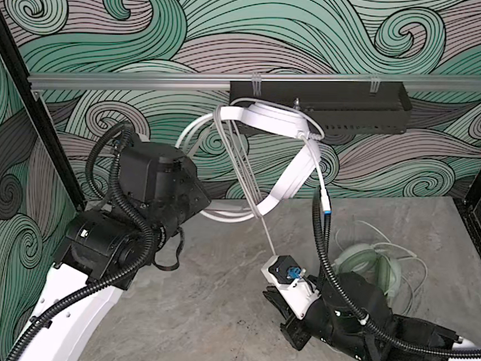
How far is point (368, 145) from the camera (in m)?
1.156
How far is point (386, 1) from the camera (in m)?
0.864
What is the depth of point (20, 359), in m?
0.395
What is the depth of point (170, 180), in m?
0.469
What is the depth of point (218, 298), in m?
1.029
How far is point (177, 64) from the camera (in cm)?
96.8
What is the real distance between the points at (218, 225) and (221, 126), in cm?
61.6
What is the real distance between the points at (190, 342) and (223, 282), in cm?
18.0
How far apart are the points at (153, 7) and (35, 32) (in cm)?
27.4
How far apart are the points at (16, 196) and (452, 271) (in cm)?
110.8
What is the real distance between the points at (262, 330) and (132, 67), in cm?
68.9
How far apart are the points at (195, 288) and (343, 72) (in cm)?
64.0
